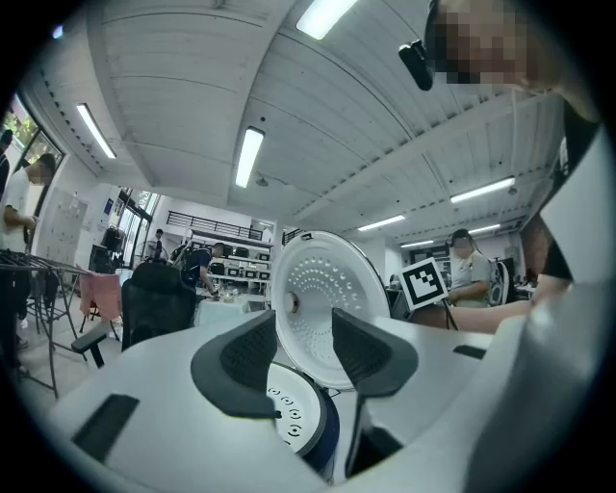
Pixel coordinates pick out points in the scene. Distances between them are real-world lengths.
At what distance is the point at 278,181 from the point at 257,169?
445mm

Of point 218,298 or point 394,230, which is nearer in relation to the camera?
point 218,298

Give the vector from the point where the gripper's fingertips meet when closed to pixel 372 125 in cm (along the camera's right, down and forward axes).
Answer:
(75.8, -139.3, 121.8)

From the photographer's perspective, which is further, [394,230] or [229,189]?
[394,230]

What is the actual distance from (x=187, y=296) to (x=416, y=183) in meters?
3.312

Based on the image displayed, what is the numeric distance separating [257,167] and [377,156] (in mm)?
1867

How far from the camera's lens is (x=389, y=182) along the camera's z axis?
2.227 m

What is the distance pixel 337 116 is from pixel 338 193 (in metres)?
1.401

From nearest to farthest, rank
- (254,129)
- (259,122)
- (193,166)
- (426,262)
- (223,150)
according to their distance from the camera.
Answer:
1. (426,262)
2. (254,129)
3. (259,122)
4. (223,150)
5. (193,166)

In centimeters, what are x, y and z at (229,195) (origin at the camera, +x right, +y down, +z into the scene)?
(-179.3, -105.9, 307.0)

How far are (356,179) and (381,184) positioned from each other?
544 millimetres

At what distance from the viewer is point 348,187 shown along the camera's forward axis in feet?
7.750

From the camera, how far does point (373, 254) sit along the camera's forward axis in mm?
4589

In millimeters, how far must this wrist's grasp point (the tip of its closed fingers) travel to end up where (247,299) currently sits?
2684

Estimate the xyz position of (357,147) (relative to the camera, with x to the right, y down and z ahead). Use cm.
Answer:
(67.9, -125.1, 168.5)

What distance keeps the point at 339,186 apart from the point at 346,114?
1.334 m

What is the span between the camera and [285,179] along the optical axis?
2.492 m

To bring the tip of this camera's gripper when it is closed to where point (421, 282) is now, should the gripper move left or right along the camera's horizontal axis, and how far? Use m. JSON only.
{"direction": "right", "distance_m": 0.157}

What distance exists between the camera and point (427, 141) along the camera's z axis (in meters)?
1.203

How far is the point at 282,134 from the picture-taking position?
157.4cm

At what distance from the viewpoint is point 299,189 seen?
2764 millimetres

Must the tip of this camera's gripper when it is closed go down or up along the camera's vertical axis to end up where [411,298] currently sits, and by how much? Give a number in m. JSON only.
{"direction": "down", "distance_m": 0.029}

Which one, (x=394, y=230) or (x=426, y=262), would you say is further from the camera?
(x=394, y=230)

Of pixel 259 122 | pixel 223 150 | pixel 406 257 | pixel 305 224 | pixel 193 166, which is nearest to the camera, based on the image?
pixel 259 122

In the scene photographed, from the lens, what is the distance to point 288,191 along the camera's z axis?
2.841m

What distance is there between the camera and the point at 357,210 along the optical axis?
3321 millimetres

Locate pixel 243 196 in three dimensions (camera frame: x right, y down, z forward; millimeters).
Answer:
(-1469, -1029, 3122)
